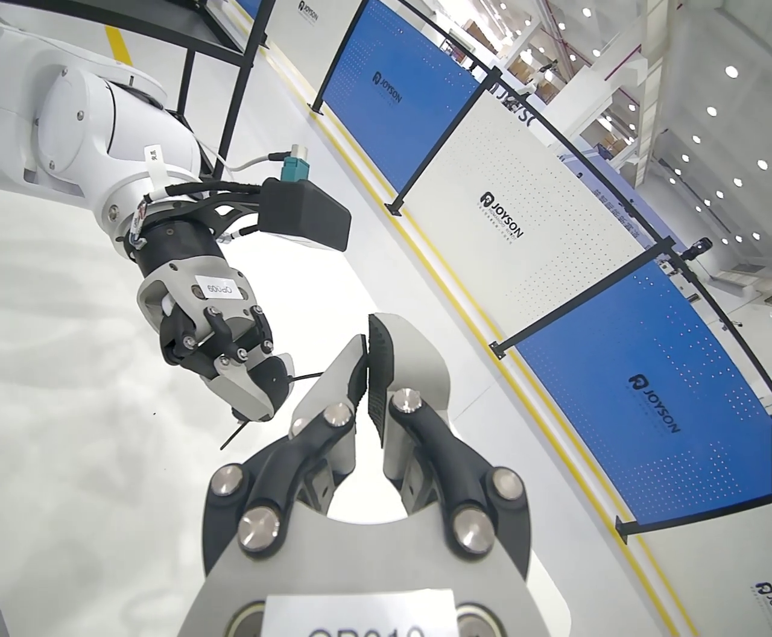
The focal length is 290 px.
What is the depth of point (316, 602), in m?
0.05
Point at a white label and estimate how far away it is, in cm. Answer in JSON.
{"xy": [417, 613], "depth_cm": 5.1}
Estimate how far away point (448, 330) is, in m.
1.83
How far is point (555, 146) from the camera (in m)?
1.60
